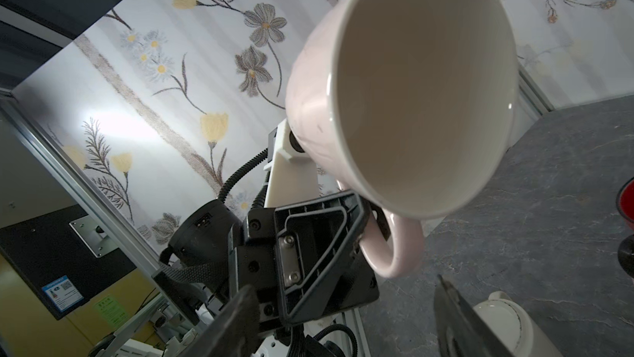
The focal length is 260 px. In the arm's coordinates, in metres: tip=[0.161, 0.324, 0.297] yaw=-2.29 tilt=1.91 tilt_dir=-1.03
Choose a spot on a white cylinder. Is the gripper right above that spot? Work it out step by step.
White cylinder: at (525, 332)
Spot straight below the gripper: below the image
Gap right in the image ~ 0.056 m
Gap up in the image ~ 0.156 m
Image right, in the arm's axes = (cos(yaw), sin(yaw)) = (cos(-2.29), sin(-2.29)) = (-0.659, -0.752)
Image up, in the arm's axes = (-sin(yaw), cos(yaw)) = (0.752, -0.659)
Move = gap right * image right + gap up * image up = 0.056 * (-0.659, -0.752) + 0.156 * (0.752, -0.659) = (0.080, -0.145) m
Goal = tip + move = (0.161, 0.324) + (0.080, -0.145) = (0.241, 0.179) m
Distance to move = sqrt(0.080**2 + (-0.145)**2) = 0.166 m
Lined up (within 0.02 m)? 0.166 >= 0.02, so no
